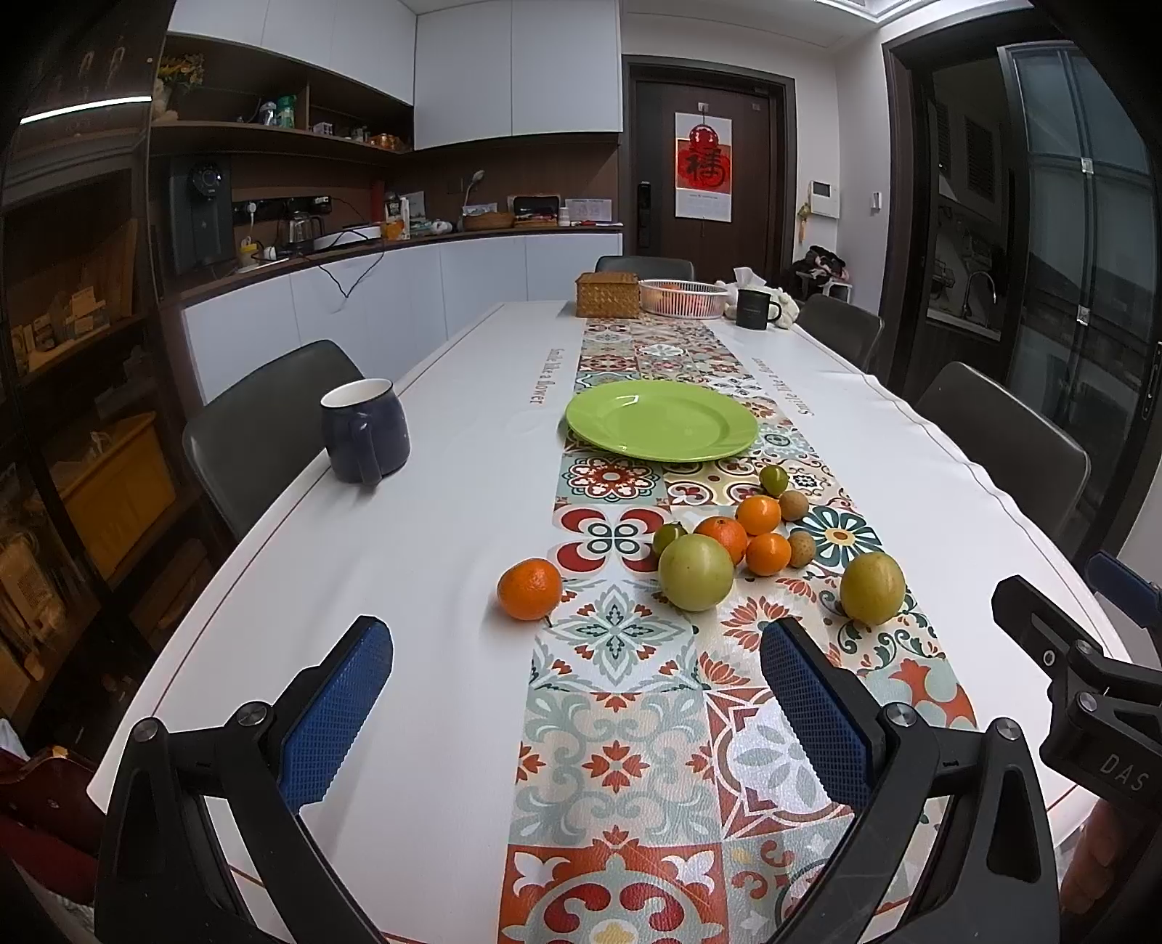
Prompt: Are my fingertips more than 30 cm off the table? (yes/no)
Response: No.

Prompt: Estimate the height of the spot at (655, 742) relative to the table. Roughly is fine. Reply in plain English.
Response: The spot at (655, 742) is 0 cm above the table.

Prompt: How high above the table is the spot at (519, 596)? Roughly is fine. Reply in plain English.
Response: The spot at (519, 596) is 3 cm above the table.

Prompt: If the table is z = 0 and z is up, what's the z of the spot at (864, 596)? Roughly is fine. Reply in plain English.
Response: The spot at (864, 596) is 3 cm above the table.

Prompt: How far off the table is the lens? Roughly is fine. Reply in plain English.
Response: The lens's height over the table is 22 cm.

